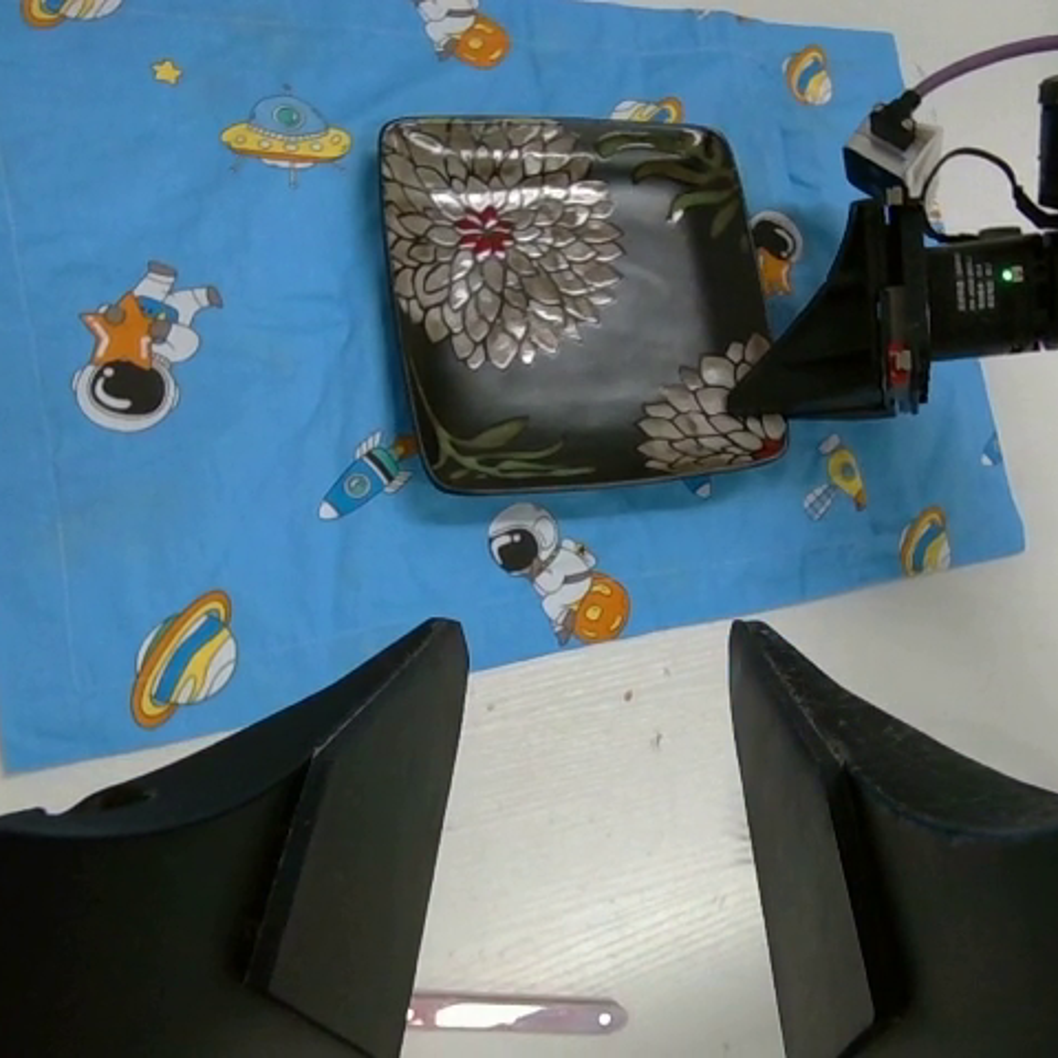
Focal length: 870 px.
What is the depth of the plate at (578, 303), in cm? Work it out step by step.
Physical size ≈ 19.5 cm
Opposite edges: (564, 119), (600, 483)
Size in the image = √((600 − 564)² + (483 − 119)²) = 366 px
Depth = focal length × physical size ÷ size in the image = 870 × 19.5 ÷ 366 = 46.4 cm
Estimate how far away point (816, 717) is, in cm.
9.7
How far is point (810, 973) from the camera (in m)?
0.088
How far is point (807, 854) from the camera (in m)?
0.088
